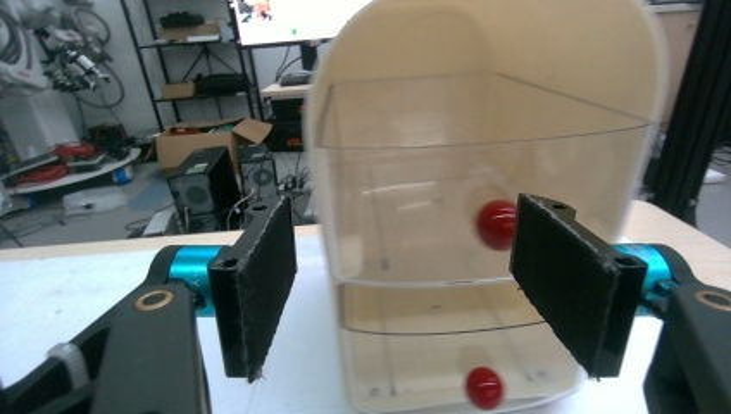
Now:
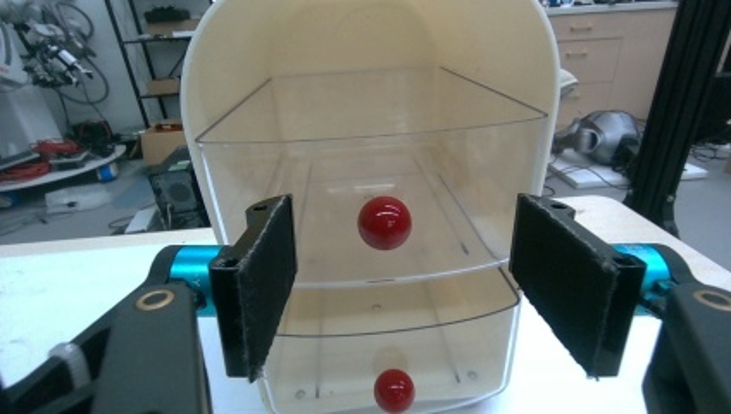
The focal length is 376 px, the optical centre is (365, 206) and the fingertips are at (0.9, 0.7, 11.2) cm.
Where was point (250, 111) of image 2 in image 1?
[330, 116]
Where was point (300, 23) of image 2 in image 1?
[364, 31]
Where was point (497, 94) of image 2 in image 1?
[579, 101]
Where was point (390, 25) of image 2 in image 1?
[449, 33]
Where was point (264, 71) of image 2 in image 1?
[328, 77]
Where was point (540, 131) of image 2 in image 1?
[637, 141]
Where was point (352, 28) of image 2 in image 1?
[412, 36]
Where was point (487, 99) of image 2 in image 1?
[563, 107]
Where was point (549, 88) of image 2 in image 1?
[650, 96]
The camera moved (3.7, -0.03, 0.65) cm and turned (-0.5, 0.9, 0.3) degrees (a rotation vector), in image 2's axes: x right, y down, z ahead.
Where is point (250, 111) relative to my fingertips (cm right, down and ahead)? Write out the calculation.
Match in image 1: (330, 116)
Lens distortion: small
Without the rotation = (330, 116) rotated by (0.5, -0.9, -0.3) degrees = (323, 113)
Parallax in x = 323 − 250 = 73 px
Pixels from centre = 323 − 365 = -42 px
Depth = (focal length × move right − pixels from centre × move ahead) / parallax = (376 × 3.7 − (-42) × 0.65) / 73 = (1391.2 − (-27.3)) / 73 = 1418.5 / 73 = 19.4 cm
Right of the camera = (x − centre x) × depth / focal length = (250 − 365) × 19.4 / 376 = -5.9 cm
Down from the camera = (y − centre y) × depth / focal length = (111 − 206) × 19.4 / 376 = -4.9 cm
Offset = (right, down, depth) − fingertips = (-5.9, -4.9, 19.4) − (0.9, 0.7, 11.2) = (-6.8, -5.6, 8.2) cm
Is that point where the fingertips would close? no
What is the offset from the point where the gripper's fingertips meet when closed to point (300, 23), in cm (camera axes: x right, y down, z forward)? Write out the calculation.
Match in image 1: (364, 31)
Lens distortion: small
Without the rotation = (364, 31) rotated by (0.5, -0.9, -0.3) degrees = (357, 27)
Parallax in x = 357 − 300 = 57 px
Pixels from centre = 357 − 365 = -8 px
Depth = (focal length × move right − pixels from centre × move ahead) / parallax = (376 × 3.7 − (-8) × 0.65) / 57 = (1391.2 − (-5.2)) / 57 = 1396.4 / 57 = 24.5 cm
Right of the camera = (x − centre x) × depth / focal length = (300 − 365) × 24.5 / 376 = -4.2 cm
Down from the camera = (y − centre y) × depth / focal length = (23 − 206) × 24.5 / 376 = -11.9 cm
Offset = (right, down, depth) − fingertips = (-4.2, -11.9, 24.5) − (0.9, 0.7, 11.2) = (-5.1, -12.6, 13.3) cm
Is that point where the fingertips would close? no
